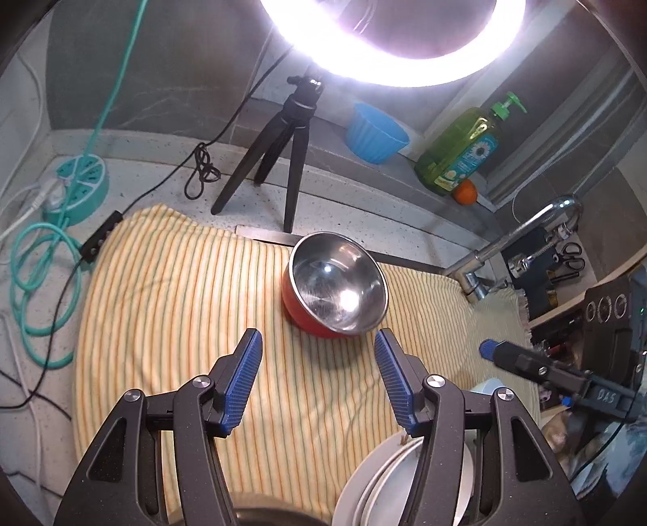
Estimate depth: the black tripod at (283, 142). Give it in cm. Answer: About 25.2 cm from the camera.
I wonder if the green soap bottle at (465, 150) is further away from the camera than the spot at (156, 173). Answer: yes
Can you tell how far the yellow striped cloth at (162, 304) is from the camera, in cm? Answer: It's 19.6 cm away.
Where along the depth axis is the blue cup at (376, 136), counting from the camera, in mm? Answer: About 335 mm.
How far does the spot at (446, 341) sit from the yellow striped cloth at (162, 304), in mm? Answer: They're about 385 mm apart.
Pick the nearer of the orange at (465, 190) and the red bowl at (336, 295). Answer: The red bowl, by the look of it.
